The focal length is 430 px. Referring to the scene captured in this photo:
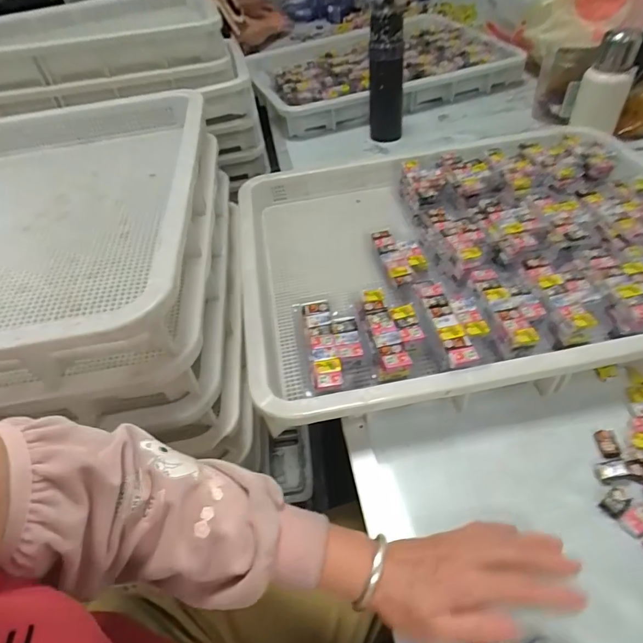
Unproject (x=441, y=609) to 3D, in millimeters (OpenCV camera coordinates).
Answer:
(85, 203, 298)

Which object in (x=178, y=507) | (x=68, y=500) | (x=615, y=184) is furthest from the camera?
(x=615, y=184)

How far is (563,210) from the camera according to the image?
1.947 feet

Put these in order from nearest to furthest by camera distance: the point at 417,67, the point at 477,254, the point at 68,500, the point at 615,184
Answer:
the point at 68,500, the point at 477,254, the point at 615,184, the point at 417,67

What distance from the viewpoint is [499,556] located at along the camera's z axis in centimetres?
31.3

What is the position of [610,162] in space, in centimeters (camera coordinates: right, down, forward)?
(45.0, -24.6, 67.6)

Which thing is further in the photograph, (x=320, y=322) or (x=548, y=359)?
(x=320, y=322)

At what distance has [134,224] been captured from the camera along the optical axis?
0.49 metres

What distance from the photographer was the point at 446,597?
0.30 metres

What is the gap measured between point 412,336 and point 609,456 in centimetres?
21.9

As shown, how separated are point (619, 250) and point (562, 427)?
0.25m

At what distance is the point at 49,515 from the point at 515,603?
305 mm

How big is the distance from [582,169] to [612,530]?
53.4 cm

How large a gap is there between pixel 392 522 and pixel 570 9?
1183 mm

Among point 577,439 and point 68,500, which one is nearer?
point 68,500

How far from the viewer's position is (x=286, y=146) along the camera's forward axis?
992mm

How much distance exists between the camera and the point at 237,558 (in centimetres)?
30.6

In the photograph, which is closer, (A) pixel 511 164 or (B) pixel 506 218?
(B) pixel 506 218

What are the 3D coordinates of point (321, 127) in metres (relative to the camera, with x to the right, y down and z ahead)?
(0.000, -0.442, 1.002)

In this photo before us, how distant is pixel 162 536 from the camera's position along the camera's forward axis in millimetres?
301

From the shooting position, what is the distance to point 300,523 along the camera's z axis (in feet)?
1.11

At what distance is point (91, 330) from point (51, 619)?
0.18 m

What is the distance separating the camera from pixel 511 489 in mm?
403
